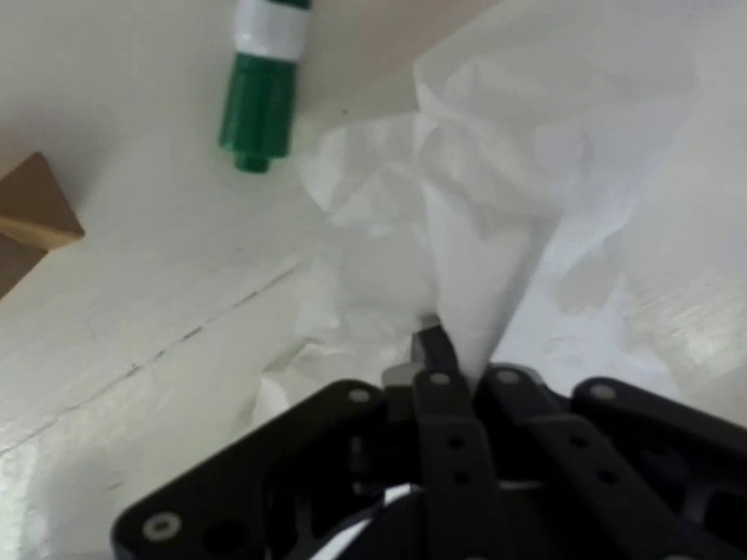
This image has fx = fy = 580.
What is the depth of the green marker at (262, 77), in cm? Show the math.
True size ≈ 1.6 cm
Opposite edges: (232, 74), (294, 82)
Size in pixels = √((294 − 232)² + (82 − 74)²) = 63 px
Distance = focal length × true size / size in pixels = 580 × 1.6 / 63 = 14.7 cm
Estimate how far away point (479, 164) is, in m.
0.143
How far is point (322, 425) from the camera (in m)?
0.109
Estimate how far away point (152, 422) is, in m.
0.187
